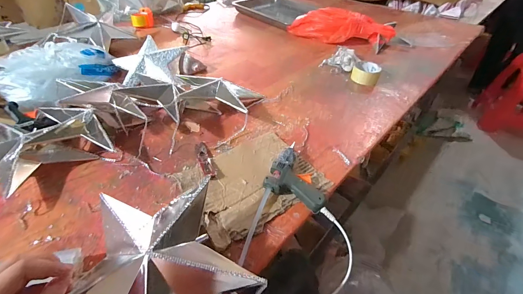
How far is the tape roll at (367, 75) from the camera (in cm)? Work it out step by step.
Edge pixels: (352, 69), (379, 77)
True span ≈ 9.2 cm
Apparent span = √((379 − 352)² + (77 − 69)²) = 28 px
Focal length ≈ 260 px
Distance from the camera = focal length × true span ÷ apparent span = 260 × 9.2 ÷ 28 = 85.4 cm
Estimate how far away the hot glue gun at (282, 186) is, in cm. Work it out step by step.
Edge pixels: (238, 260), (326, 198)
True span ≈ 19.2 cm
Apparent span = √((326 − 238)² + (260 − 198)²) = 108 px
Distance from the camera = focal length × true span ÷ apparent span = 260 × 19.2 ÷ 108 = 46.2 cm
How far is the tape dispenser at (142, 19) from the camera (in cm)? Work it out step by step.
Edge pixels: (130, 18), (153, 18)
True span ≈ 11.3 cm
Apparent span = 153 − 130 = 23 px
Distance from the camera = focal length × true span ÷ apparent span = 260 × 11.3 ÷ 23 = 127.7 cm
